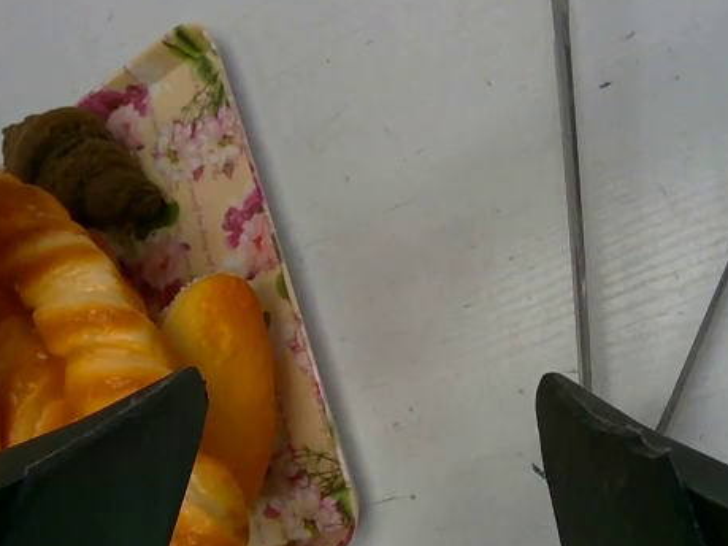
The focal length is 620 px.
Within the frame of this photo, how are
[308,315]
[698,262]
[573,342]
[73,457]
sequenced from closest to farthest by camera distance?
[73,457] → [698,262] → [573,342] → [308,315]

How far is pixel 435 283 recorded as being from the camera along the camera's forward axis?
11.39 inches

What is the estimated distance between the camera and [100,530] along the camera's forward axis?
0.099 metres

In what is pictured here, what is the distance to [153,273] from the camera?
0.368 m

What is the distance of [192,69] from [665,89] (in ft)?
0.837

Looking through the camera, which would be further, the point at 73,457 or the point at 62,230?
the point at 62,230

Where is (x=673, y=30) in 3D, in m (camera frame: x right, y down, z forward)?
(0.125, -0.098, 0.251)

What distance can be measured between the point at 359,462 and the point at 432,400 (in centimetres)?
5.0

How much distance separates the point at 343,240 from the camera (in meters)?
0.315

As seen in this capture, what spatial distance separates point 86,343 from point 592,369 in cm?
20.7

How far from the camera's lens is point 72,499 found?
91mm

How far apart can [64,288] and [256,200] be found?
11.1 centimetres

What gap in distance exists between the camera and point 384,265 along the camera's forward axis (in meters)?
0.303

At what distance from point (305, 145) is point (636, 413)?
0.680ft

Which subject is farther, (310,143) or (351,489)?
(310,143)

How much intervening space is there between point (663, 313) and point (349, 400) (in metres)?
0.149

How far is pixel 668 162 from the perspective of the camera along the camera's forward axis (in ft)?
0.808

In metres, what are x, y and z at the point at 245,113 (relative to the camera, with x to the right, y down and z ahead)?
(-0.065, -0.087, 0.352)

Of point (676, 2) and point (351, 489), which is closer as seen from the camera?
point (676, 2)

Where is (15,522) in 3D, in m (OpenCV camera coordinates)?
(-0.044, 0.032, 0.078)

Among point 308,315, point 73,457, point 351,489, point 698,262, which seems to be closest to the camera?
point 73,457

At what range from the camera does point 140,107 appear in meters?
0.389

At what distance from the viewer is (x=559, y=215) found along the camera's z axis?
26.5cm
